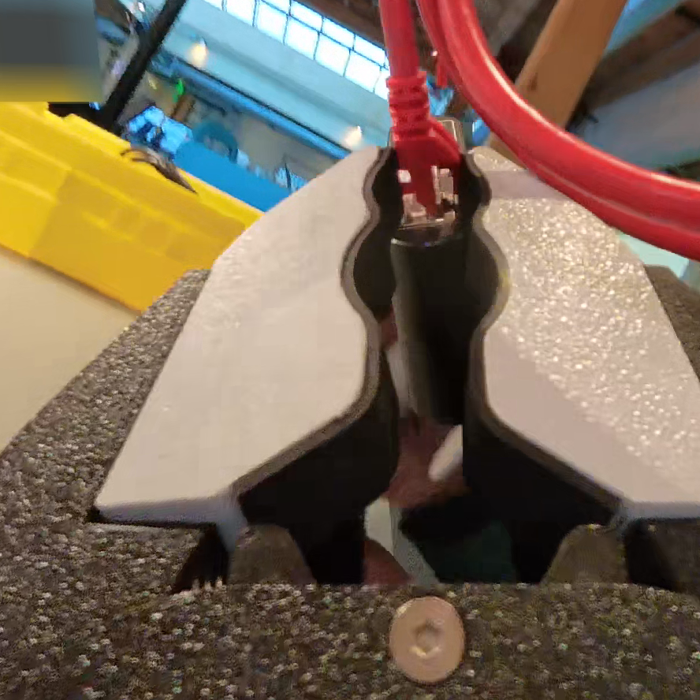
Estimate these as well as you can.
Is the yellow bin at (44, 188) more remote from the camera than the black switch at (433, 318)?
yep
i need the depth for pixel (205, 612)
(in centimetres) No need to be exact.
6 centimetres
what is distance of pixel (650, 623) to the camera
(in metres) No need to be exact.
0.05 metres
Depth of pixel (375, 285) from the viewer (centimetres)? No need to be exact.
11 centimetres
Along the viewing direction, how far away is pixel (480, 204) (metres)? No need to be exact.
0.11 metres
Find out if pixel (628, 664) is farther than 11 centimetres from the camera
nope
